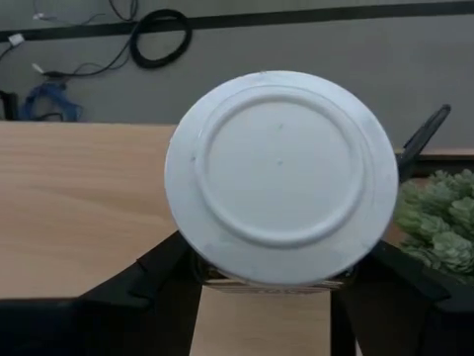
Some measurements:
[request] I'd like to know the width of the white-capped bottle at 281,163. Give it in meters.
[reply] 0.048 m.
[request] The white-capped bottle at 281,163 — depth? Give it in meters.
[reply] 0.063 m.
